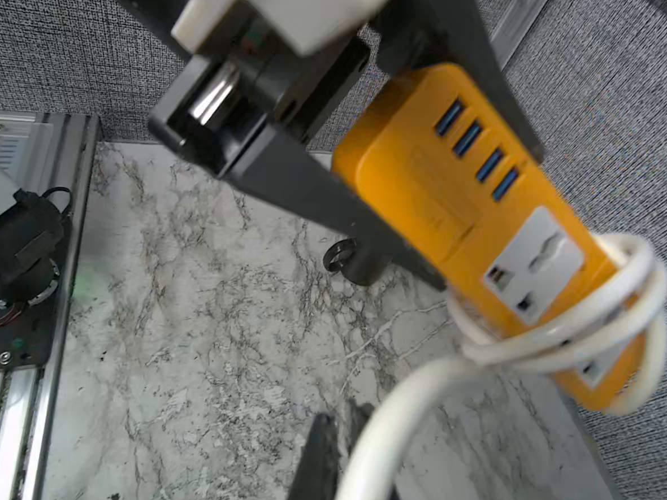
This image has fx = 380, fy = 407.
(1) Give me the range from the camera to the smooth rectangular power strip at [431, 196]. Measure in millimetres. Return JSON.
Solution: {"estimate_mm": 117}
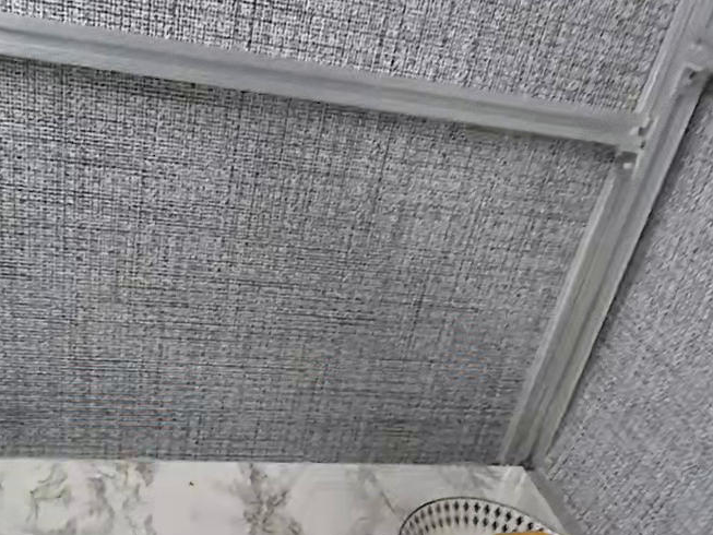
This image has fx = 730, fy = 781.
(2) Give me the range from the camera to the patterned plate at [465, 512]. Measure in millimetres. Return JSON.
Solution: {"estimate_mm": 773}
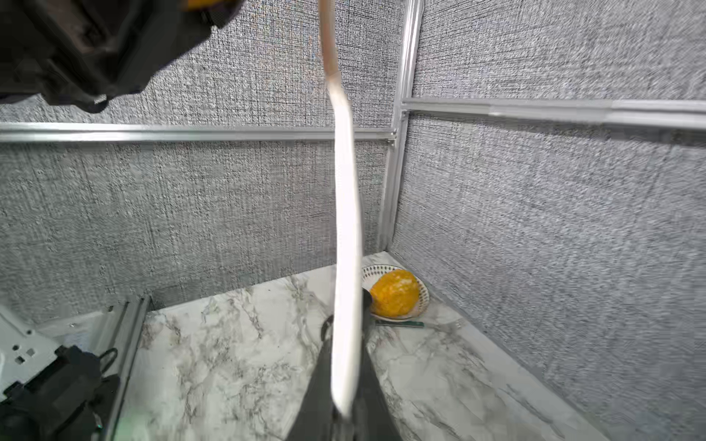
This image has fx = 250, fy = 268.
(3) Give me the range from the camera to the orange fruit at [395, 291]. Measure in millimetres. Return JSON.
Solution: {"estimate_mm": 600}
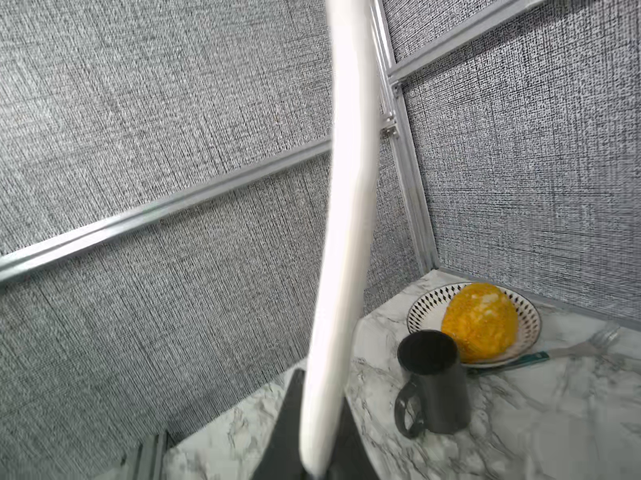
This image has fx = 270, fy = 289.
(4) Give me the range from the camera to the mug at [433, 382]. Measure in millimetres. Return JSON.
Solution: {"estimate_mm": 344}
